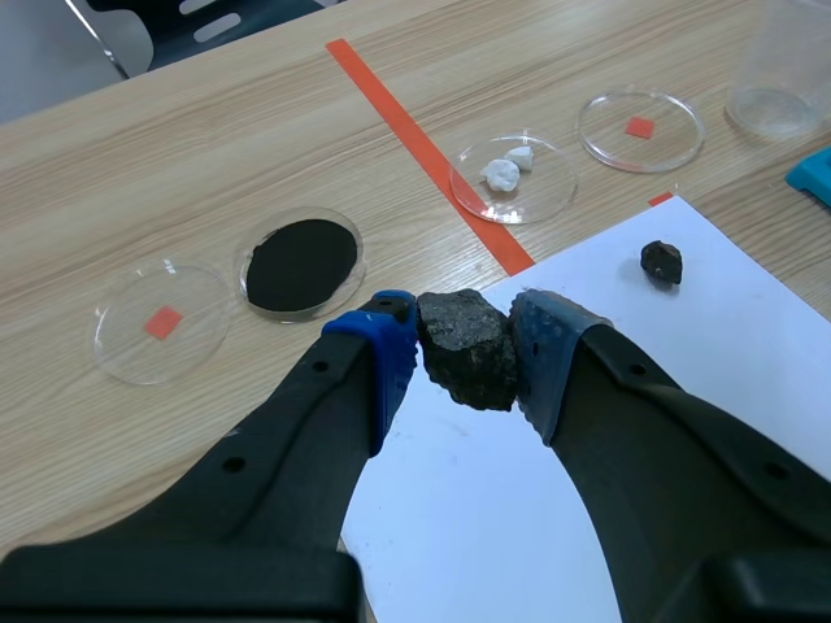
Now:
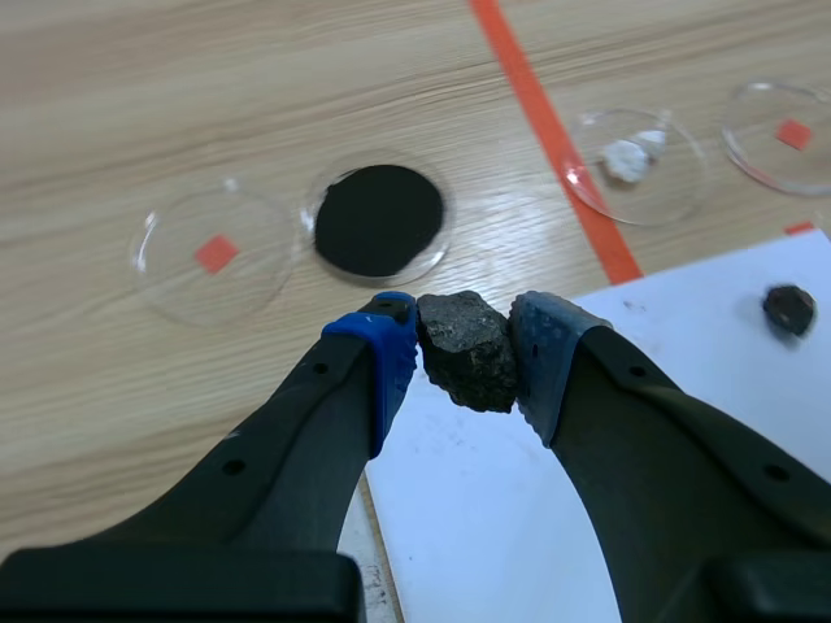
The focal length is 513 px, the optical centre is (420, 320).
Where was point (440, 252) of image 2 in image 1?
[358, 280]
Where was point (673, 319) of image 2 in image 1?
[567, 292]
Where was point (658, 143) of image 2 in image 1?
[526, 156]
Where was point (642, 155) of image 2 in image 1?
[513, 167]
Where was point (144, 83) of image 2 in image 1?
[87, 199]
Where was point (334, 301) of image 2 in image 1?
[271, 340]
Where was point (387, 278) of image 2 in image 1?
[314, 310]
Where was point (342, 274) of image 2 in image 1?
[275, 316]
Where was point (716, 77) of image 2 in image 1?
[568, 97]
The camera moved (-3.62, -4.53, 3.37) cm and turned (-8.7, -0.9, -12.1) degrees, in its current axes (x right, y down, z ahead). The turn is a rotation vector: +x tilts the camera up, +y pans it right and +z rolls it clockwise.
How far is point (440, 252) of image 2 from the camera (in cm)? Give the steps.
Match in image 1: (358, 280)
Lens distortion: small
Corrected for the turn = (358, 280) rotated by (8.7, 0.9, 12.1) degrees = (383, 189)
Parallax in y = 189 − 252 = -63 px
Pixels from centre = 189 − 320 = -131 px
Depth = (focal length × move down − pixels from centre × move ahead) ÷ parallax = (513 × (-4.53) − (-131) × 3.37) ÷ (-63) = (-2323.89 − (-441.47)) ÷ (-63) = -1882.42 ÷ (-63) = 29.9 cm
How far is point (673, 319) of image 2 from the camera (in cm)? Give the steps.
Match in image 1: (567, 292)
Lens distortion: small
Corrected for the turn = (567, 292) rotated by (8.7, 0.9, 12.1) degrees = (589, 246)
Parallax in x = 589 − 673 = -84 px
Pixels from centre = 589 − 420 = 169 px
Depth = (focal length × move right − pixels from centre × move ahead) ÷ parallax = (513 × (-3.62) − 169 × 3.37) ÷ (-84) = (-1857.06 − 569.53) ÷ (-84) = -2426.59 ÷ (-84) = 28.9 cm
